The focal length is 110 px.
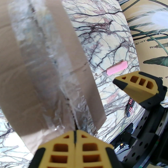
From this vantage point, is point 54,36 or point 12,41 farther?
point 54,36

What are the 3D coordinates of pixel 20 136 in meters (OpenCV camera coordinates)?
(-0.062, 0.053, 0.086)

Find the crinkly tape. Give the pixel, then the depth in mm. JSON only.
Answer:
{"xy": [48, 57], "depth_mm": 108}

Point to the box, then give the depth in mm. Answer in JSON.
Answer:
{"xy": [29, 69], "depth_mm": 96}

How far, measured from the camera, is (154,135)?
0.097 metres

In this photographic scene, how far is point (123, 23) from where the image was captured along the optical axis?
510 mm

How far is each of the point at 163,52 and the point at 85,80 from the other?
588mm

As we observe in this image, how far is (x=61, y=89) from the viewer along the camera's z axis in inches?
4.53

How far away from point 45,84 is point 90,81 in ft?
0.245

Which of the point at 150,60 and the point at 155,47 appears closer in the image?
the point at 155,47

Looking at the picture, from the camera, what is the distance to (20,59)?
90mm

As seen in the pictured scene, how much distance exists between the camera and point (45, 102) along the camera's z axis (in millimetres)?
105

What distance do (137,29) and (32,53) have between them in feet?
2.203

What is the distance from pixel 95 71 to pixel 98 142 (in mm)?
334

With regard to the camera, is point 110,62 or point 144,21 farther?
point 144,21

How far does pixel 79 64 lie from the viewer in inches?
5.84

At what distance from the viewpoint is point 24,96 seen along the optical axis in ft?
0.300

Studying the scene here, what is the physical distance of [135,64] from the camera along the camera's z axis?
566 millimetres

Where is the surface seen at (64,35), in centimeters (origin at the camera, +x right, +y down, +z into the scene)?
(-2.6, -6.4, 13.3)
